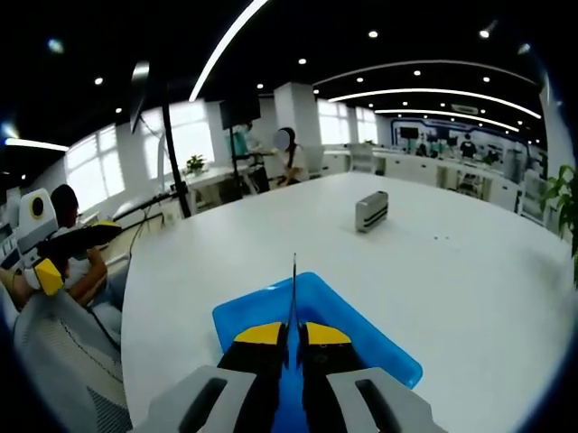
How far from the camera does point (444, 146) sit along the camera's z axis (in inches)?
133.19

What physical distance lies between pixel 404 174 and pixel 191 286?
265.2cm

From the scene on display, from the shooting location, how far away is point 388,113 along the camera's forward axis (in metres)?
5.092

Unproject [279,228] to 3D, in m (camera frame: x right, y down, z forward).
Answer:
(-0.028, -0.008, 0.463)

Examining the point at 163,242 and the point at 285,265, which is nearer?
the point at 285,265

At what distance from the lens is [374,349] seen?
129 mm

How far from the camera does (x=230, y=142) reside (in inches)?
64.62

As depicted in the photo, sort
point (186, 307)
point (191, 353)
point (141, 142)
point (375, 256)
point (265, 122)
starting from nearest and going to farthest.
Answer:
1. point (191, 353)
2. point (186, 307)
3. point (375, 256)
4. point (141, 142)
5. point (265, 122)

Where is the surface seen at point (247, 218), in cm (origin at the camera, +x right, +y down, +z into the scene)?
(-12.6, -3.9, 54.8)

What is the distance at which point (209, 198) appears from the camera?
314.6 cm

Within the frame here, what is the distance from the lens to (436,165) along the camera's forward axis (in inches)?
68.39

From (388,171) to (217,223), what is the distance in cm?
252.4

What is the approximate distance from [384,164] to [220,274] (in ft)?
9.312

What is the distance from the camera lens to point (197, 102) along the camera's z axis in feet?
10.584

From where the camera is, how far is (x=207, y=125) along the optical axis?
141.45 inches

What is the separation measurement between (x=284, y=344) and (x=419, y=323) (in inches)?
7.65

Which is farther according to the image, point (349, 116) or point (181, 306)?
point (349, 116)

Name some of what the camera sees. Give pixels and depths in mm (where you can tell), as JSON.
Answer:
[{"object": "blue container", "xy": [361, 338], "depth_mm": 144}, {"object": "tweezers", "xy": [293, 289]}]
